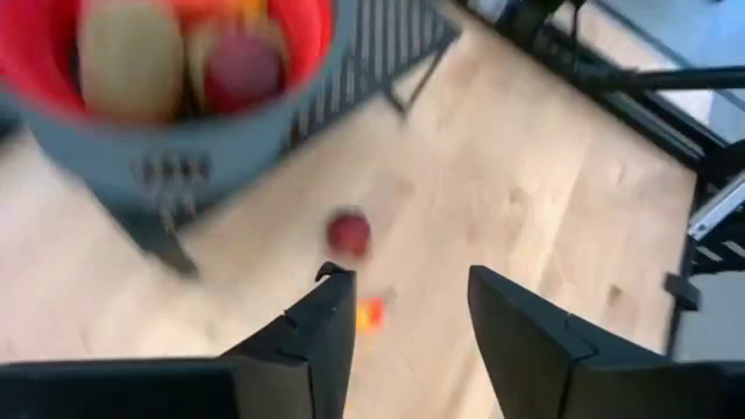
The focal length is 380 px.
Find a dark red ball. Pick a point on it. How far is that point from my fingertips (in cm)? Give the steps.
Where the fingertips would meet: at (410, 279), depth ≈ 11.0 cm
Dark red ball: at (347, 232), depth ≈ 36.4 cm
Ahead = object depth - fingertip depth = 36.4 - 11.0 = 25.4 cm
Right of the fingertips ≈ -3.7 cm
Down from the fingertips ≈ -0.1 cm
Total distance = sqrt(ahead^2 + right^2 + down^2) = sqrt(25.4^2 + (-3.7)^2 + (-0.1)^2) = 25.7 cm
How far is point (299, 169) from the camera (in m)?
0.410
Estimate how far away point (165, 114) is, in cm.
20.7
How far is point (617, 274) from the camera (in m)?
0.479
